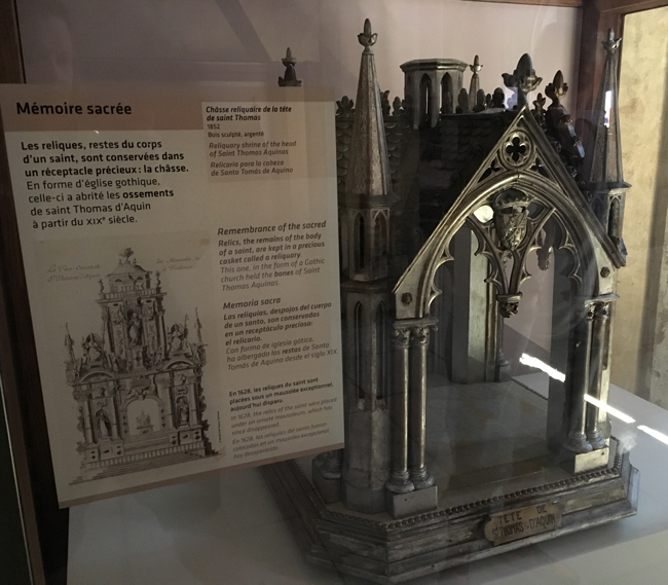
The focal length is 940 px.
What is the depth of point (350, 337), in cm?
114.4
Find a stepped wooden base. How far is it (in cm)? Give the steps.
Location: (448, 524)
Edge pixels: (294, 534), (636, 503)
Apparent size = sqrt((636 - 294)^2 + (534 - 503)^2) = 343 px
True size ≈ 44.2 cm
Distance = focal length * true size / apparent size = 940 * 44.2 / 343 = 121.1 cm
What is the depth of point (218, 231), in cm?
103.1
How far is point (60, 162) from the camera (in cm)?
96.4
